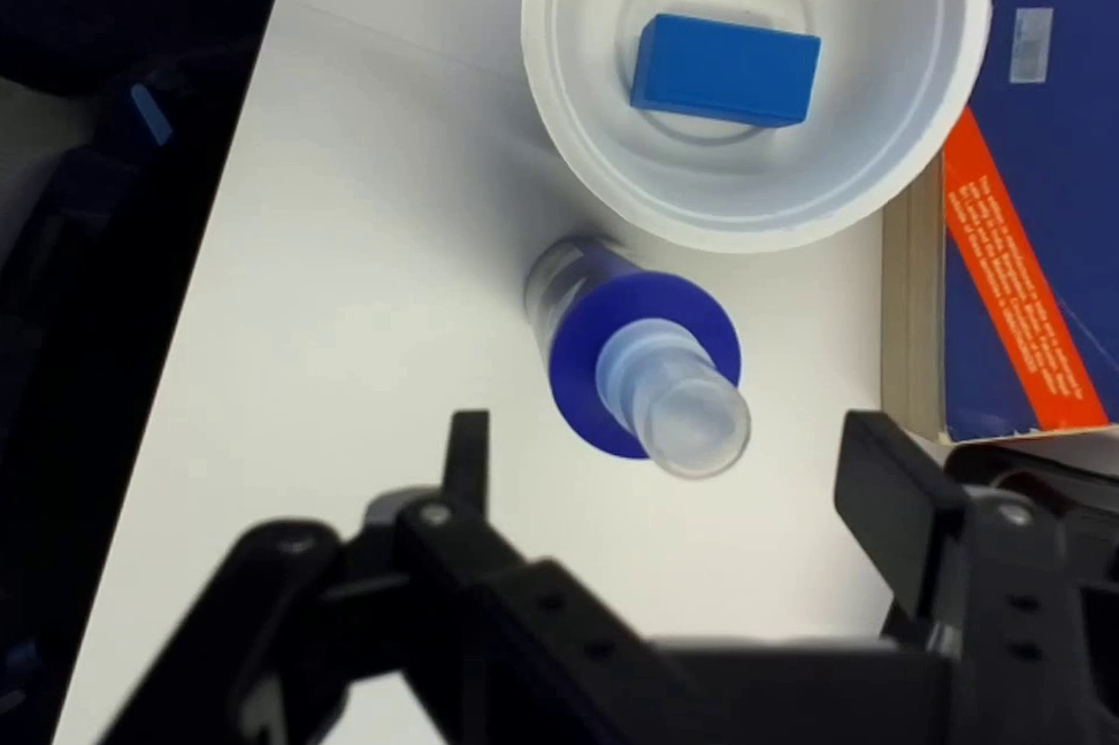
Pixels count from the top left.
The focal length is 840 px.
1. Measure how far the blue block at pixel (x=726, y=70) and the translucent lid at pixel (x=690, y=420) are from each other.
17.5 cm
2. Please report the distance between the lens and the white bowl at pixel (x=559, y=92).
28.6 cm
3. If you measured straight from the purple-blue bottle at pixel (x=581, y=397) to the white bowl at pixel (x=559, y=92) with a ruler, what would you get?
11.7 cm
